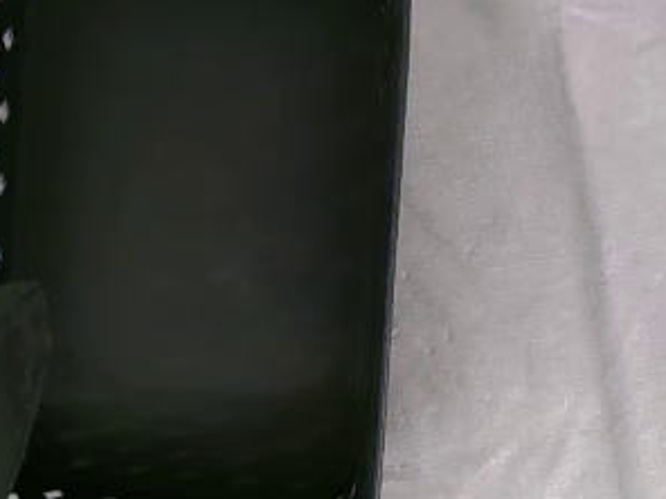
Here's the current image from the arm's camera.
[request] Could you estimate how far point (453, 183) is from the camera?
[reply] 283 millimeters.
[request] What distance is point (374, 48) from the camera at?
[reply] I'd estimate 278 millimeters.
[request] does point (59, 266) exceed 100 millimeters in distance from the camera
[reply] Yes.
[request] How much distance lies between point (120, 279) and point (374, 48), point to point?
[reply] That's roughly 115 millimeters.
